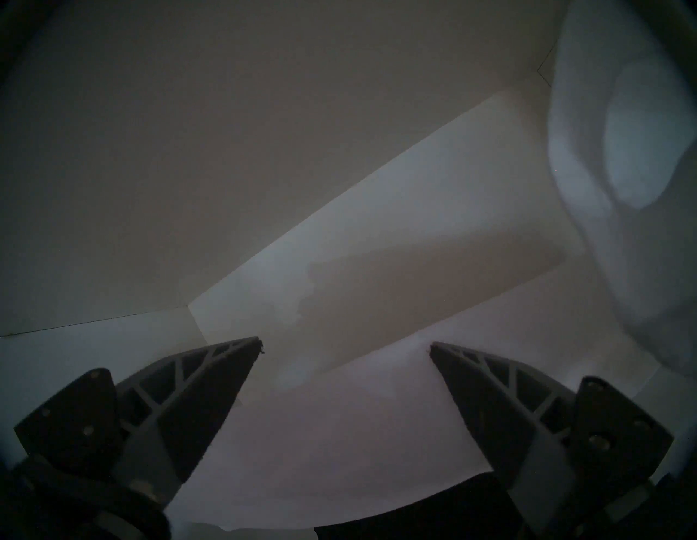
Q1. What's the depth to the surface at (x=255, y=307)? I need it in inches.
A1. 23.2 in

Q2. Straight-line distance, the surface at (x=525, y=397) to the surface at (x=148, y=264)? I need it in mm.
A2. 473 mm

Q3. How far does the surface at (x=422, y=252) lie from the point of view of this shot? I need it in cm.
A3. 51.6 cm

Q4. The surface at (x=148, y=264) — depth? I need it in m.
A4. 0.375 m

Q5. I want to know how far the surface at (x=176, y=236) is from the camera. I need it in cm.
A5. 35.9 cm

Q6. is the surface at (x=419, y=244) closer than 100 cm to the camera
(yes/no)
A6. yes

